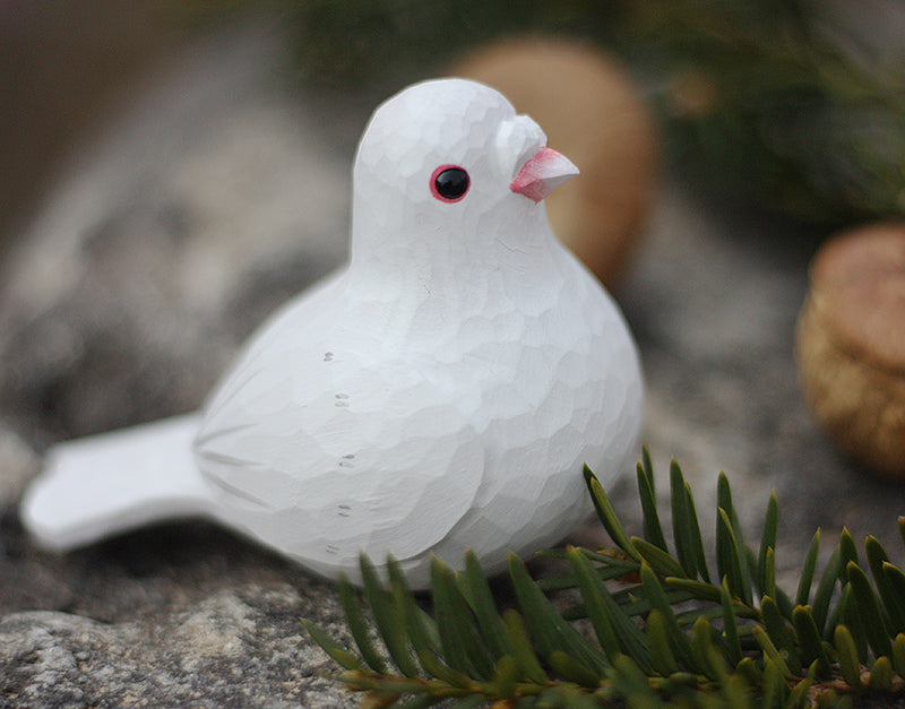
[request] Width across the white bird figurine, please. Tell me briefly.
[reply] About 1.7 inches, judging by the image.
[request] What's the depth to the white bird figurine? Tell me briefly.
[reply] 6.6 inches, roughly.
